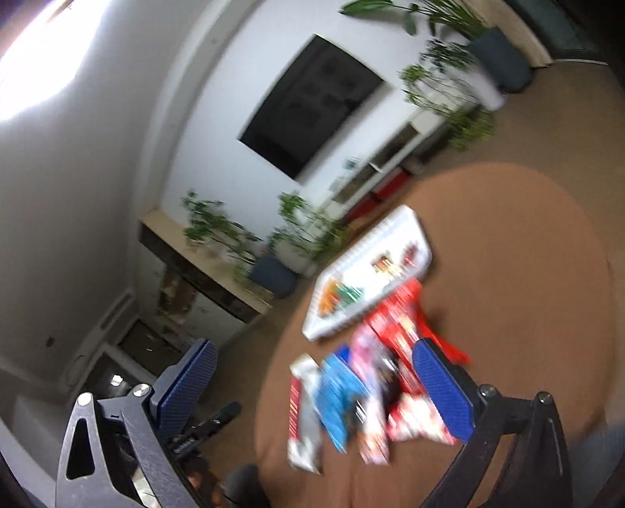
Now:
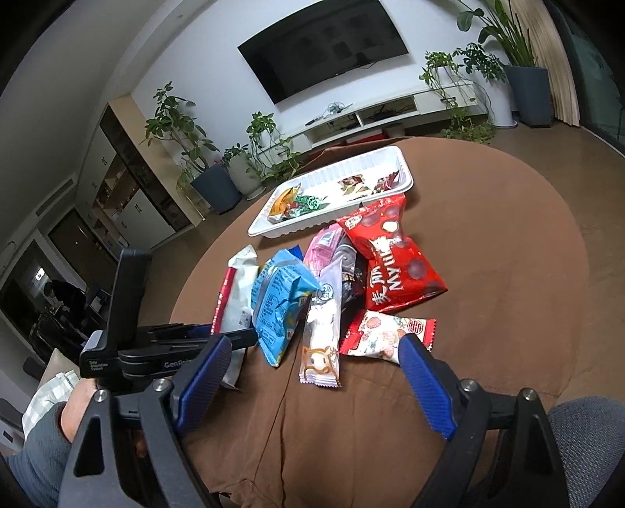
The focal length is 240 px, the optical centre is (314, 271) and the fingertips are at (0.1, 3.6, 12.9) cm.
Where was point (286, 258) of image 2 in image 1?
[335, 364]
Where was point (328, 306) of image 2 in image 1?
[372, 404]
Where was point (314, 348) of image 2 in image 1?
[368, 436]
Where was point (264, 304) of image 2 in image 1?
[326, 409]
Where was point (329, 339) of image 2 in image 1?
[377, 428]
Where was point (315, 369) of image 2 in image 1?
[371, 451]
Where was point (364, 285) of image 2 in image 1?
[397, 377]
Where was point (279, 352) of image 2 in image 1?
[344, 442]
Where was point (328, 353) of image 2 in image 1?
[377, 439]
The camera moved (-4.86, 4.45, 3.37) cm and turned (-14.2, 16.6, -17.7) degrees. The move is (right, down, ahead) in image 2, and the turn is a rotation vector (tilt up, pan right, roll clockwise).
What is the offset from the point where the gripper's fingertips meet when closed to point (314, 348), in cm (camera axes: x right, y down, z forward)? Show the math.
Same point in image 1: (368, 436)
Lens distortion: large, but it has little effect on this depth
Without the rotation = (368, 436) rotated by (14.2, -16.6, 17.7) degrees = (258, 358)
Disparity in x = 258 - 314 = -56 px
Pixels from centre = 258 - 314 = -56 px
Depth = (focal length * move right - pixels from centre * move ahead) / disparity = (240 * (-4.86) - (-56) * 3.37) / (-56) = (-1166.4 - (-188.72)) / (-56) = -977.68 / (-56) = 17.5 cm
Right of the camera: about 0.0 cm
Down from the camera: about 5.8 cm
Offset = (right, down, depth) - fingertips = (0.0, 5.8, 17.5) - (0.1, 3.6, 12.9) = (-0.1, 2.2, 4.6) cm
Between the fingers? no
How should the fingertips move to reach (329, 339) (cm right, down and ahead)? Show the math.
Same point in image 1: (377, 428)
Lens distortion: large, but it has little effect on this depth
Without the rotation = (377, 428) rotated by (14.2, -16.6, 17.7) degrees = (268, 353)
Disparity in x = 268 - 329 = -61 px
Pixels from centre = 268 - 314 = -46 px
Depth = (focal length * move right - pixels from centre * move ahead) / disparity = (240 * (-4.86) - (-46) * 3.37) / (-61) = (-1166.4 - (-155.02)) / (-61) = -1011.38 / (-61) = 16.6 cm
Right of the camera: about 1.1 cm
Down from the camera: about 4.9 cm
Offset = (right, down, depth) - fingertips = (1.1, 4.9, 16.6) - (0.1, 3.6, 12.9) = (1.0, 1.3, 3.7) cm
Between the fingers? no
